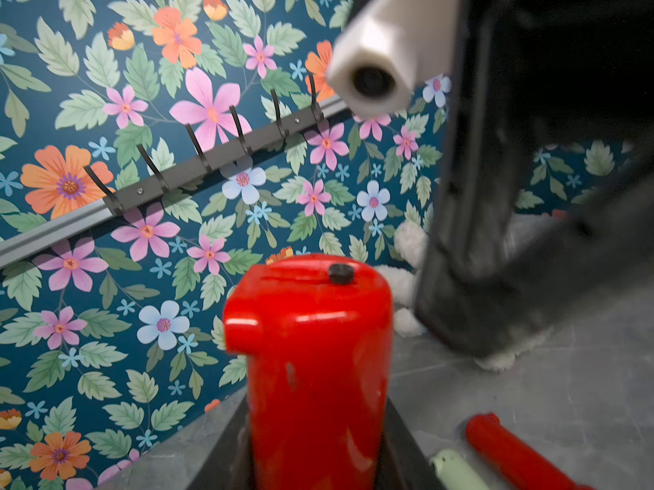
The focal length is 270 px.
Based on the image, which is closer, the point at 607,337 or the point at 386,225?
the point at 607,337

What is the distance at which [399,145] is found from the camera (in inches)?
24.74

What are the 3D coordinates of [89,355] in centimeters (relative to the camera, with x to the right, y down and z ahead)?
(-40.9, 17.8, 46.0)

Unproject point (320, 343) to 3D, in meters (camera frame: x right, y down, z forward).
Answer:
(-0.002, 0.020, 0.059)

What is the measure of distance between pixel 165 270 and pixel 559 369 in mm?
601

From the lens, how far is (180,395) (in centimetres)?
52.3

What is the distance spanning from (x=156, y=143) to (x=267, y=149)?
0.615 ft

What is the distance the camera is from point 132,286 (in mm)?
472

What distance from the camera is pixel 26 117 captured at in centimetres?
39.0

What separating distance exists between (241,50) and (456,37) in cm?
53.6

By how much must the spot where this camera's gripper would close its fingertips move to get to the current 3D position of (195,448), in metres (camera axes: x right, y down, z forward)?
(-0.217, 0.267, 0.353)

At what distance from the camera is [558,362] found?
1.136 ft

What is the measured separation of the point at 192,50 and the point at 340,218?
386 mm

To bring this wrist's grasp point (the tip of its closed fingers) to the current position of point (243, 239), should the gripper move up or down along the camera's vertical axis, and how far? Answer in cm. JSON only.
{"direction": "up", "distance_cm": 6.0}

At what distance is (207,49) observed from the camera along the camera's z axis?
1.530 ft

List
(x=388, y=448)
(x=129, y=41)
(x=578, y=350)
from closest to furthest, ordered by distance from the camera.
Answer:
(x=388, y=448), (x=578, y=350), (x=129, y=41)

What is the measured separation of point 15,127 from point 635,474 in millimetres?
810

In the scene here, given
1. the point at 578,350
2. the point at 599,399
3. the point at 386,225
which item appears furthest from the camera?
the point at 386,225

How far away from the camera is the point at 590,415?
0.944ft

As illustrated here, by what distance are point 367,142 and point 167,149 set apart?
389 millimetres

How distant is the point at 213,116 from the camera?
48.6 centimetres

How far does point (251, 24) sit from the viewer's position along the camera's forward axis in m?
0.489

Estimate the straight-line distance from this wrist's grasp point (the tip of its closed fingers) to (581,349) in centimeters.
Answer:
41.7

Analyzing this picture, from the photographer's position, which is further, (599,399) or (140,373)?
(140,373)

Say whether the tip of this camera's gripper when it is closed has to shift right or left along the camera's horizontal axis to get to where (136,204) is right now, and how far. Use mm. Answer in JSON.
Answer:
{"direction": "left", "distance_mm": 309}

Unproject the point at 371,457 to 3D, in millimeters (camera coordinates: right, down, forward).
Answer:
(11, 50, 69)

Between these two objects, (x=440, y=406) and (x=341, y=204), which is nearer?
(x=440, y=406)
